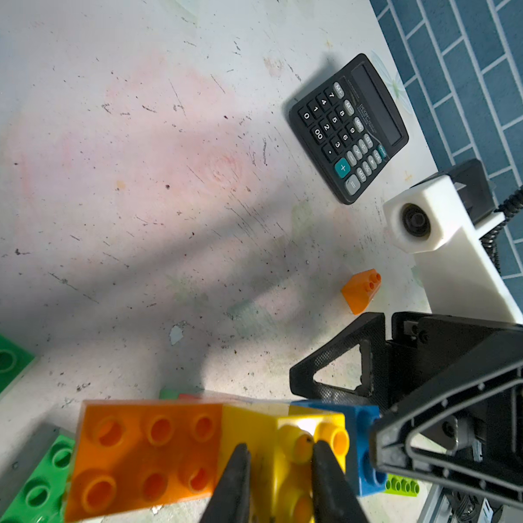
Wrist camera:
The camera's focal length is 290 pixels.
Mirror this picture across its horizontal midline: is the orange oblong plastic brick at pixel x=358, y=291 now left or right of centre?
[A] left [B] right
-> B
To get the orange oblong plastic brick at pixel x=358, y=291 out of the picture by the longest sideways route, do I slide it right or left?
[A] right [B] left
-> B
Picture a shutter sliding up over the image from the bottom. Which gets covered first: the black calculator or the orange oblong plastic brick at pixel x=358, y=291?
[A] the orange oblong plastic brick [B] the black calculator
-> A
